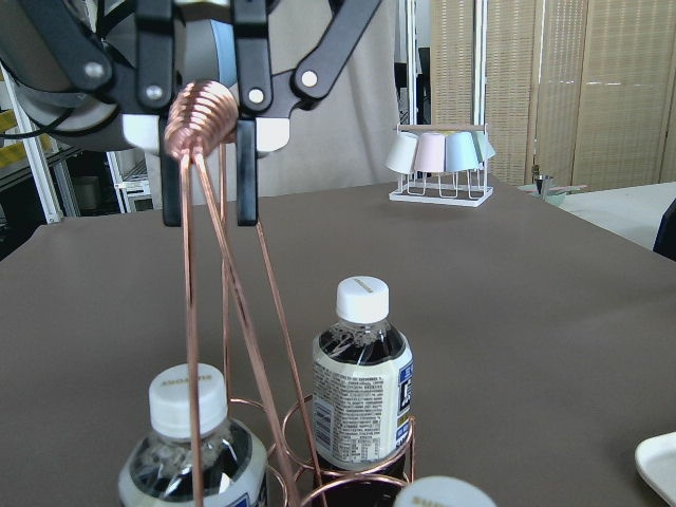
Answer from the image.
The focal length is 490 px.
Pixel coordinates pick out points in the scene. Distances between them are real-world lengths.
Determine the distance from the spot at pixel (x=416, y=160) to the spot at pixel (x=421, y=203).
10.7 centimetres.
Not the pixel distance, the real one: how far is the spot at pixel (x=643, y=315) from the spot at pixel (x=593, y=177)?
173.8 centimetres.
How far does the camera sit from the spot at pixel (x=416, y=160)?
115.0 centimetres.
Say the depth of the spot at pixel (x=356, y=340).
29.0 centimetres.
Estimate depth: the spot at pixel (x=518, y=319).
64.9 centimetres.
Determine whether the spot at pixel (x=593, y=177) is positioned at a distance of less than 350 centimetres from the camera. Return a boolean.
True
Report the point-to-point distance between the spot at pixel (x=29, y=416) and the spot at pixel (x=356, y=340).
45.5 centimetres.
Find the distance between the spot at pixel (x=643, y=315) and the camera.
63.1 centimetres.
